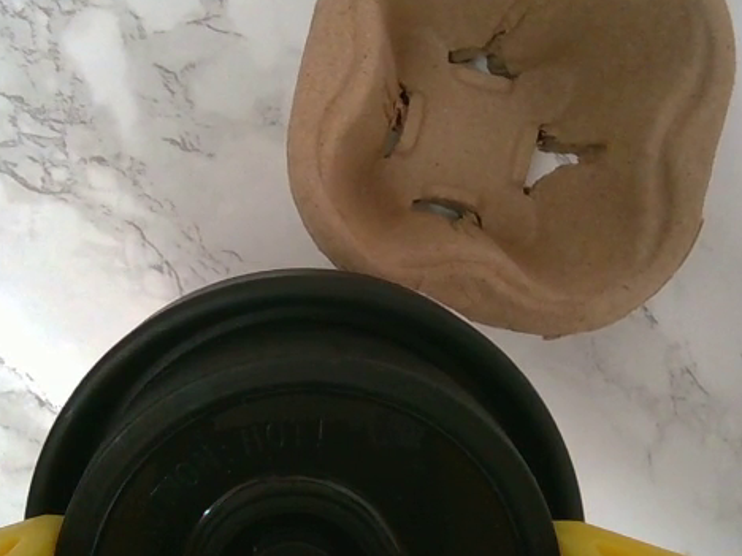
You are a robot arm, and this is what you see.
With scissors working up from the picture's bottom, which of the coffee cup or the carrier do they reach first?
the coffee cup

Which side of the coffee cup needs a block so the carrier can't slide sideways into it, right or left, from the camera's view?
right

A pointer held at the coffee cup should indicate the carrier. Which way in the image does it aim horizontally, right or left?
right

